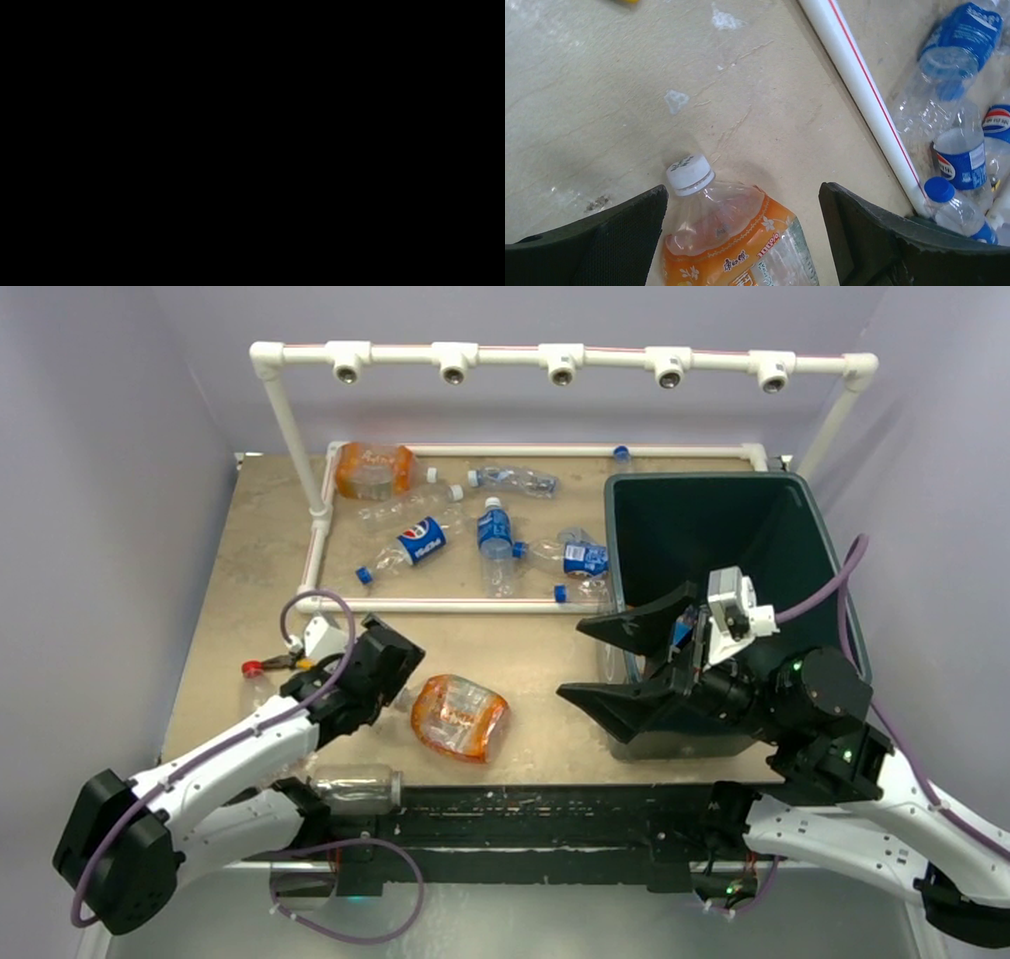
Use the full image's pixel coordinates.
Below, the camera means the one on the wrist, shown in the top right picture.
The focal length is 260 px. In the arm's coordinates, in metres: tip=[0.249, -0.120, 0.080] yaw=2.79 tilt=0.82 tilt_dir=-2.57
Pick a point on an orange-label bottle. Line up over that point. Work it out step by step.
Orange-label bottle: pixel (731, 239)
Where the gripper would land: (713, 164)
Gap right in the image: about 0.000 m
Gap up in the image: about -0.046 m
Image right, in the arm's axes = (cos(yaw), sin(yaw)) = (cos(2.79), sin(2.79)) = (-0.939, 0.344)
Image up, in the arm's axes = (-sin(yaw), cos(yaw)) = (-0.344, -0.939)
Move = gap right * image right + gap up * image up = 0.000 * (-0.939, 0.344) + (-0.046) * (-0.344, -0.939) = (0.016, 0.043) m
Goal = tip + move = (0.249, -0.120) + (0.016, 0.043) = (0.265, -0.077) m
Length of the move = sqrt(0.016^2 + 0.043^2) = 0.046 m
Lined up before moving (within 0.02 m)? 0.046 >= 0.02, so no
